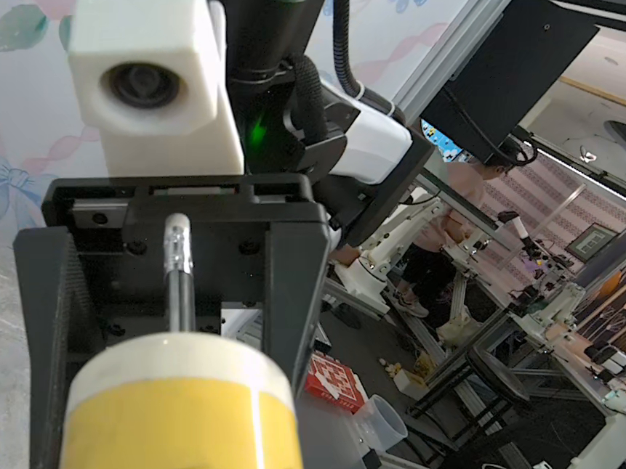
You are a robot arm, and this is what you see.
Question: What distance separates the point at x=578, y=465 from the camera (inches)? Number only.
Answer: 38.6

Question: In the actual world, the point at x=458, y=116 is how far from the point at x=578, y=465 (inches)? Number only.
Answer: 23.7

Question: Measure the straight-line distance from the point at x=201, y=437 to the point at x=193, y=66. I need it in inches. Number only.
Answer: 3.1

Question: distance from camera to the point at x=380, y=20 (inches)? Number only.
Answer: 28.2

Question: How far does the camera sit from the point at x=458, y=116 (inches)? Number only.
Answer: 36.0

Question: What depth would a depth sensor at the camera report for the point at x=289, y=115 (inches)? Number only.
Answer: 10.3

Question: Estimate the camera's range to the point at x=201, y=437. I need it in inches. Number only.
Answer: 3.0

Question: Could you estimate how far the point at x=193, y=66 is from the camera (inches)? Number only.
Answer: 4.4

